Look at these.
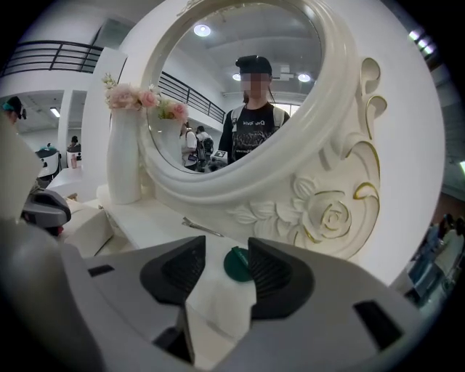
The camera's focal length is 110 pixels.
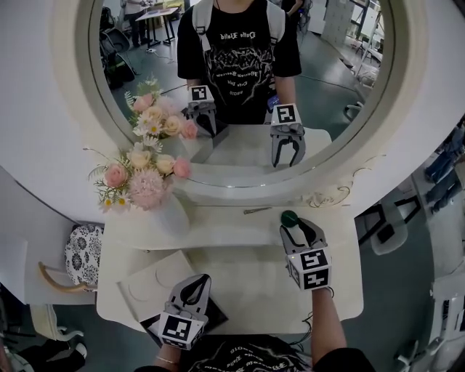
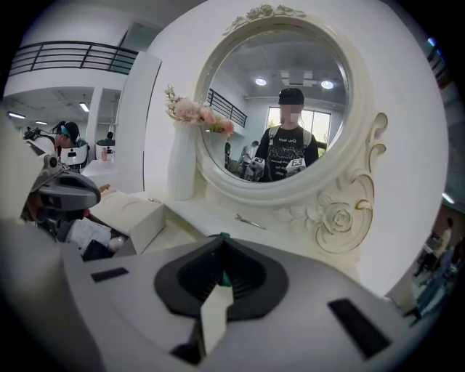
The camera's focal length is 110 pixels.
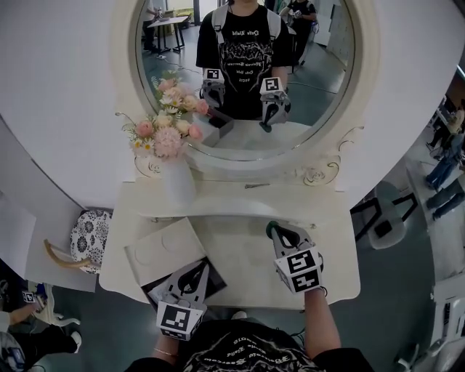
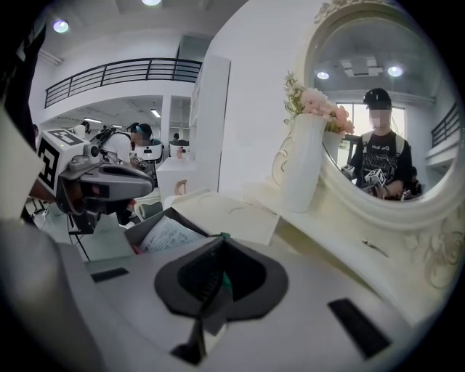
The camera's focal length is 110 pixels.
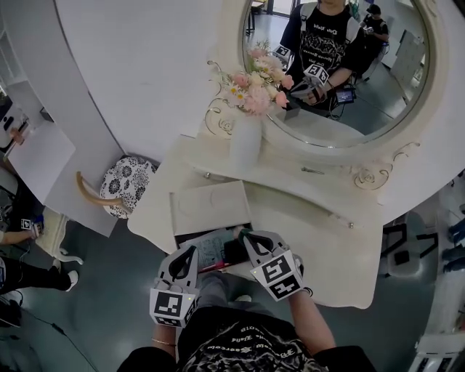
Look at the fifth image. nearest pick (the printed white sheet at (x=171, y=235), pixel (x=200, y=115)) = printed white sheet at (x=171, y=235)
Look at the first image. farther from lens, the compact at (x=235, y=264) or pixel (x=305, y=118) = compact at (x=235, y=264)
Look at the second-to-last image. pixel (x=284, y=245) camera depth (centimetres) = 25
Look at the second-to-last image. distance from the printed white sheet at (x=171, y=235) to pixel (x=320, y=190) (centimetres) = 38
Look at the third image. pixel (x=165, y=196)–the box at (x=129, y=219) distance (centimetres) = 14
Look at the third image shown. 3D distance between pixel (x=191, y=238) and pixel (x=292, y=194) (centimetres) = 29
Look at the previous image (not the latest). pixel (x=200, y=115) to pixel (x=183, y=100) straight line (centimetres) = 235
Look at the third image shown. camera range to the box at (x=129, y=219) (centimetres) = 21
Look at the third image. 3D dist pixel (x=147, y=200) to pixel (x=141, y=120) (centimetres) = 92
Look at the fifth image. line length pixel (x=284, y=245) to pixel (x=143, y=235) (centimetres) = 34
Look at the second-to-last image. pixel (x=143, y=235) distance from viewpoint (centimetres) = 20
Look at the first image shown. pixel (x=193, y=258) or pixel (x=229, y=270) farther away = pixel (x=229, y=270)
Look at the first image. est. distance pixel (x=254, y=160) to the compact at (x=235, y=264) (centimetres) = 14
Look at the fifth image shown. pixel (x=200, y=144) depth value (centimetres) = 92
